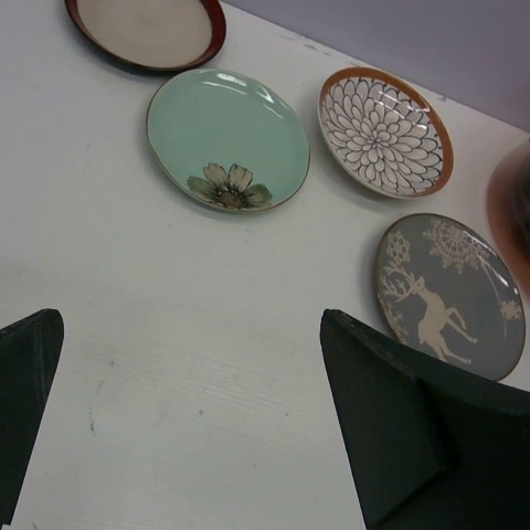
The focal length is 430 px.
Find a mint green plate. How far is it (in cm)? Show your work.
Location: (230, 142)
Opposite edges: (167, 80), (286, 199)
Apparent span = sqrt((286 - 167)**2 + (199 - 80)**2) = 168 px
Physical span ~ 19.2 cm
Depth = focal length * physical span / apparent span = 430 * 19.2 / 168 = 49.1 cm
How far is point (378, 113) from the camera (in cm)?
59.1
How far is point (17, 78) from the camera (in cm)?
45.7
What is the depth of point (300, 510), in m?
0.381
